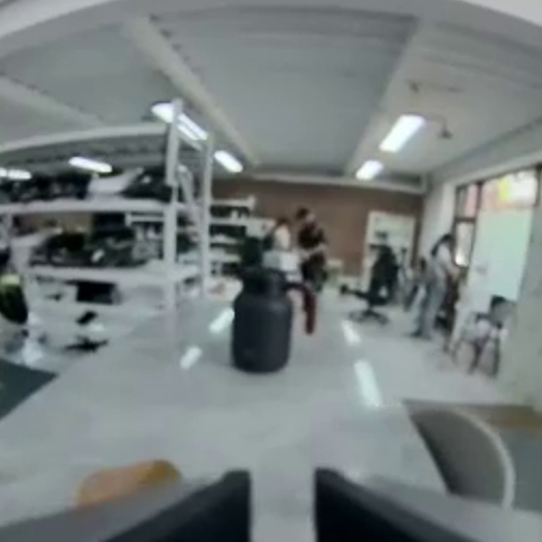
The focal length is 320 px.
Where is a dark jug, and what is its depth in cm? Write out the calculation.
Location: (261, 325)
Edges: (234, 317), (292, 322)
Size in pixels = √((292 − 234)² + (322 − 317)²) = 58 px
Actual size ≈ 11.8 cm
Distance = focal length × actual size ÷ size in pixels = 320 × 11.8 ÷ 58 = 65.1 cm
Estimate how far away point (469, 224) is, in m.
5.229
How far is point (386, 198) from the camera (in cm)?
578.1
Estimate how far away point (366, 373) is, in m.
0.712
